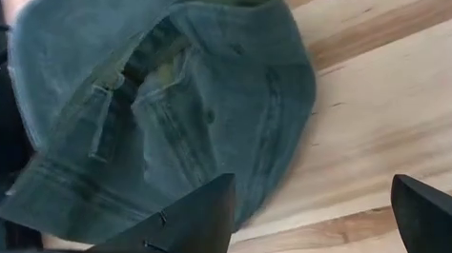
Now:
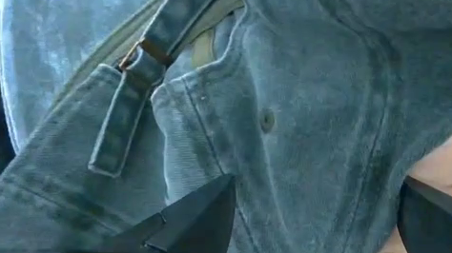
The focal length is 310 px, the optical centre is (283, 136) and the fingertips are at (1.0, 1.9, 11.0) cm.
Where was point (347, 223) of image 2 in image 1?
[259, 170]
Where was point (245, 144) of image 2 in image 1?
[197, 131]
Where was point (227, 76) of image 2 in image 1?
[183, 90]
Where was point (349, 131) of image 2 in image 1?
[259, 119]
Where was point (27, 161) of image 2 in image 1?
[51, 152]
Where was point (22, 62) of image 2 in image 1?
[33, 87]
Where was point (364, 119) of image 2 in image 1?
[266, 112]
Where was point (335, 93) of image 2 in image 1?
[248, 98]
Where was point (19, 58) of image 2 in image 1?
[30, 85]
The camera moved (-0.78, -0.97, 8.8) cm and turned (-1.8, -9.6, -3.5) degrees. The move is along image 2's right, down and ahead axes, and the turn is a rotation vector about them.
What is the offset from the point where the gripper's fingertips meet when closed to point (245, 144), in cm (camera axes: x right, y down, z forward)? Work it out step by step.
Match in image 1: (197, 131)
Lens distortion: small, but the shift is too small to rely on once the turn is undone
Depth ~ 12.0 cm
Right of the camera = (x - centre x) * depth / focal length = (245 - 283) * 12.0 / 310 = -1.5 cm
Down from the camera = (y - centre y) * depth / focal length = (144 - 136) * 12.0 / 310 = 0.3 cm
From the fingertips = (right, down, depth) - fingertips = (-1.5, 0.3, 12.0) - (1.0, 1.9, 11.0) = (-2.5, -1.6, 1.0) cm
If I closed now, would that point be between the fingertips? no
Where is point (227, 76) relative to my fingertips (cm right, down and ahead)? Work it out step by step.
Match in image 1: (183, 90)
Lens distortion: too large to triangulate
Depth ~ 12.3 cm
Right of the camera = (x - centre x) * depth / focal length = (227 - 283) * 12.3 / 310 = -2.2 cm
Down from the camera = (y - centre y) * depth / focal length = (76 - 136) * 12.3 / 310 = -2.4 cm
From the fingertips = (right, down, depth) - fingertips = (-2.2, -2.4, 12.3) - (1.0, 1.9, 11.0) = (-3.2, -4.3, 1.3) cm
If I closed now, would that point be between the fingertips? no
